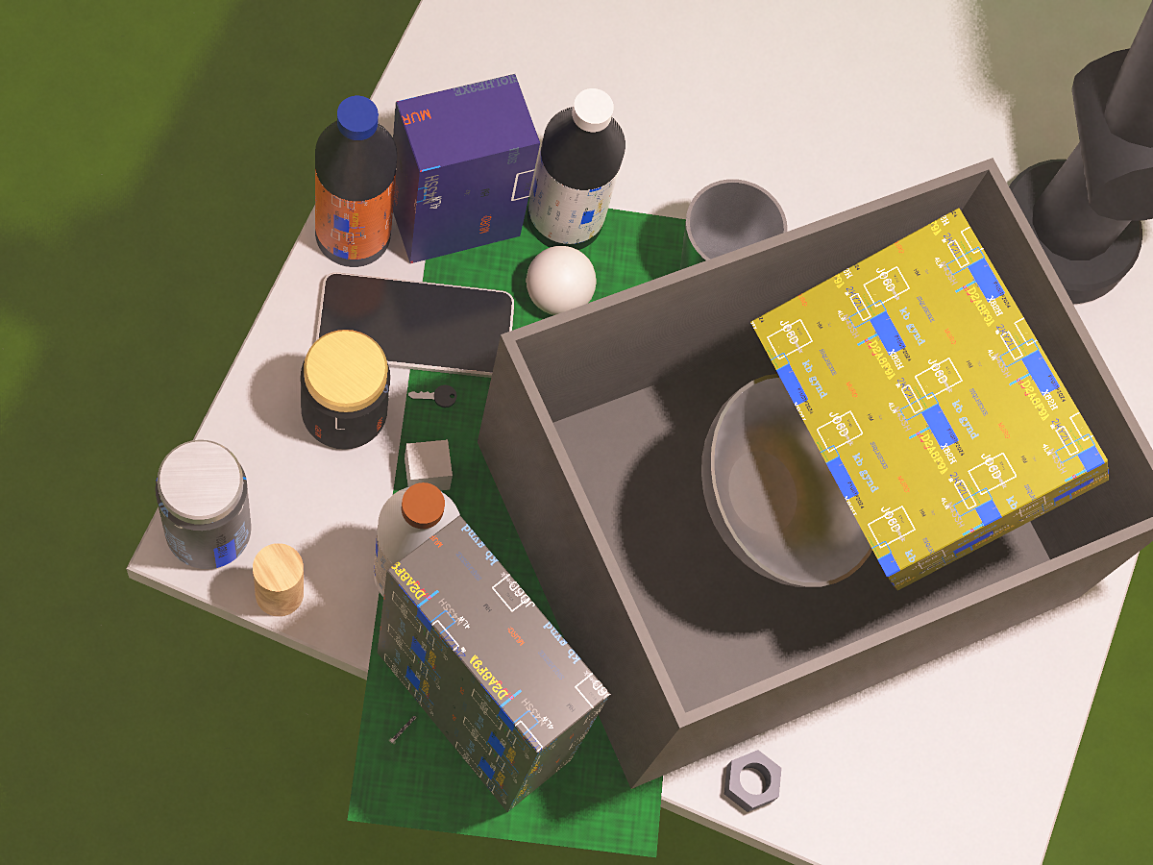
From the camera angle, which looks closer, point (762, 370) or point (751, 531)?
point (751, 531)

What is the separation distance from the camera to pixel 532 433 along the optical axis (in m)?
1.427

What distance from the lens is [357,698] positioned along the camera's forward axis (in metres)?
2.187

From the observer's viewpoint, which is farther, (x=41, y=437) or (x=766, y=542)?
(x=41, y=437)

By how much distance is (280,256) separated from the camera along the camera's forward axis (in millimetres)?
2356

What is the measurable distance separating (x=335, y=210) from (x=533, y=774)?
0.466 meters

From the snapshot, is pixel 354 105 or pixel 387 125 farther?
pixel 387 125

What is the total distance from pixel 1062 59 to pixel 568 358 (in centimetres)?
60.8

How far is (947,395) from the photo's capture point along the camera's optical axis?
140.3 cm

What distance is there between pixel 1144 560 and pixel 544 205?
105.2 cm

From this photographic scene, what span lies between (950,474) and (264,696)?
1016 millimetres

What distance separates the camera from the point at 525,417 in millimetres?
1432

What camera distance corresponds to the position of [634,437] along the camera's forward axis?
64.23 inches

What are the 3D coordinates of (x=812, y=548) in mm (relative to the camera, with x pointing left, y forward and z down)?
(-177, 1517, 87)

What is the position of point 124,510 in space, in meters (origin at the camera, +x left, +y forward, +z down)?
(0.497, 2.228, 0.086)

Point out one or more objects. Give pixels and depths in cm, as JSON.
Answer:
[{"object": "box", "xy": [462, 167], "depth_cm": 152.9}, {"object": "block", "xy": [429, 463], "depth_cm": 157.0}]

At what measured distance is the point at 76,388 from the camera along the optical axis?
227.0 centimetres

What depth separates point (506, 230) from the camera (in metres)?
1.664
